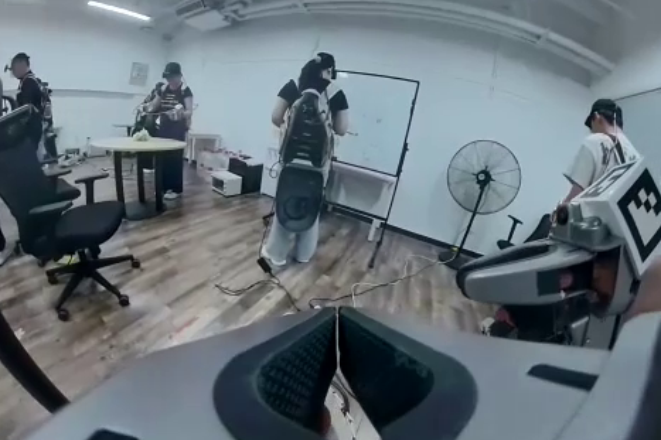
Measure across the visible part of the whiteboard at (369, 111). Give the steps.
True size ≈ 86.0 cm
Edge pixels: (358, 165), (378, 76)
Size in pixels = √((378 − 358)² + (165 − 76)²) = 91 px
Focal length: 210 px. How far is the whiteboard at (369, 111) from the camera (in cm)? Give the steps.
Depth = focal length × true size / size in pixels = 210 × 86.0 / 91 = 198.5 cm
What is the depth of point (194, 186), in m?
2.939
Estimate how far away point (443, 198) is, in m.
2.557
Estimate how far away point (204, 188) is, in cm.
291.8
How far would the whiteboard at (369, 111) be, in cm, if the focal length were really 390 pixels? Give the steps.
Depth = focal length × true size / size in pixels = 390 × 86.0 / 91 = 368.6 cm
